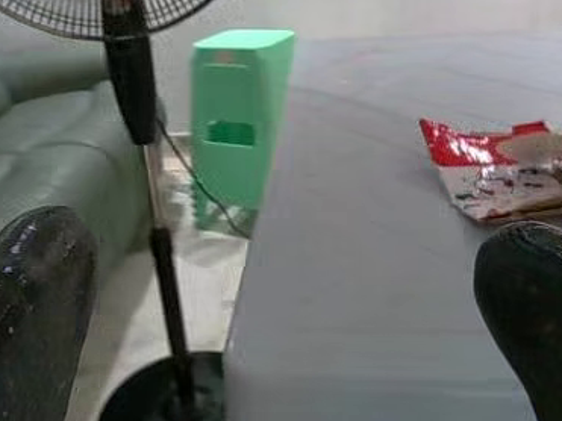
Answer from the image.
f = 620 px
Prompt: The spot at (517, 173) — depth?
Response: Approx. 459mm.

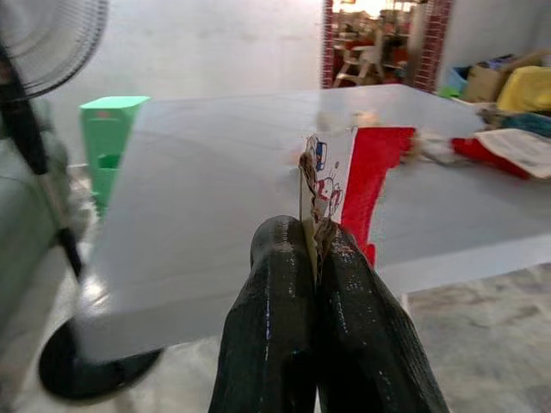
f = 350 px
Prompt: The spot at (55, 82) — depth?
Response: Approx. 700mm.

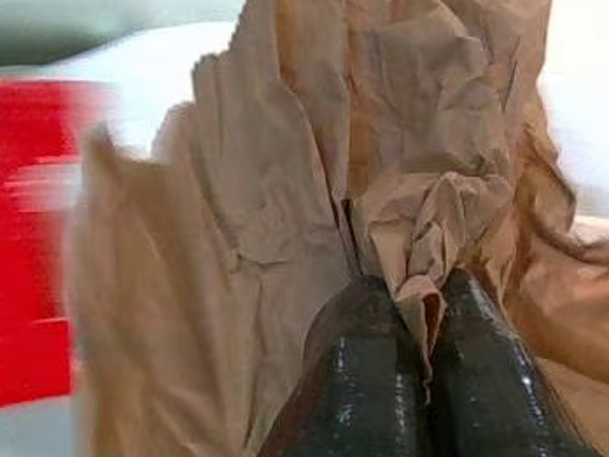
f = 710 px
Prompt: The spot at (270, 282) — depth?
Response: Approx. 115mm.

